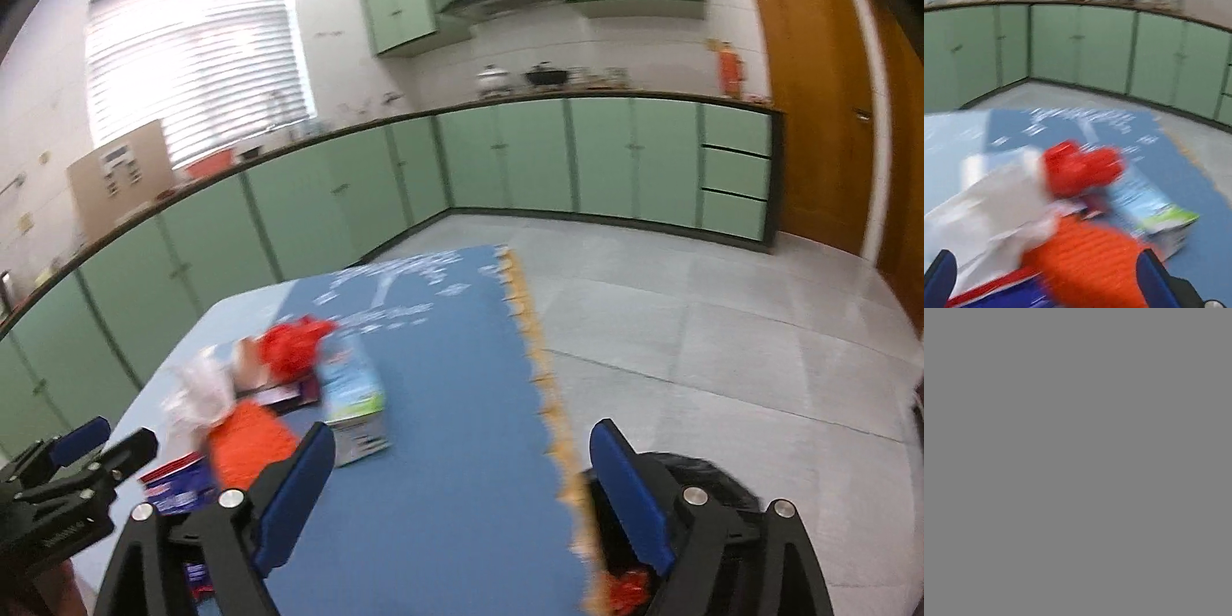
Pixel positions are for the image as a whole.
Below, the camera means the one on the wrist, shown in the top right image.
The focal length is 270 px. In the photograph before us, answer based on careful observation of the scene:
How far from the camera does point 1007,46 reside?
80.09 inches

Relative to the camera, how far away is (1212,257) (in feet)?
0.794

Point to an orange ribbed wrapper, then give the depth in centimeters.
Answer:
[1088, 269], 18.2 centimeters

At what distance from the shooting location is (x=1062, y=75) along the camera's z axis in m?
2.319

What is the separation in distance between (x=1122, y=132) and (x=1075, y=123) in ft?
0.271

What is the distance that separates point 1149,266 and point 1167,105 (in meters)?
2.097

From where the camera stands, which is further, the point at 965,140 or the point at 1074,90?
the point at 1074,90

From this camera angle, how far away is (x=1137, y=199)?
0.930ft

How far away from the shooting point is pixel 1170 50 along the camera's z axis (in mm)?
1825

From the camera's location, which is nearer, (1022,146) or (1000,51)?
(1022,146)

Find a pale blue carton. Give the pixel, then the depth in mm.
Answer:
(1151,208), 273 mm

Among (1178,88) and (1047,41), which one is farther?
(1047,41)

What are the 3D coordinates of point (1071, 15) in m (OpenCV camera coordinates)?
(-0.027, -1.137, 2.018)

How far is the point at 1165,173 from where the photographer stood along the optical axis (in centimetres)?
37.0

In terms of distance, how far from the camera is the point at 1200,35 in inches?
65.81

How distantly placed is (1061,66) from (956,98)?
980mm

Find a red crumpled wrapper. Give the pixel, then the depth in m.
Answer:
(1080, 169), 0.268 m

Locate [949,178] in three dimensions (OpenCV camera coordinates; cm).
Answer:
(-16.3, 2.8, 31.7)

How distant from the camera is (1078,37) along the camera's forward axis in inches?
82.25

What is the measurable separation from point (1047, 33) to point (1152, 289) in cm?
237.8
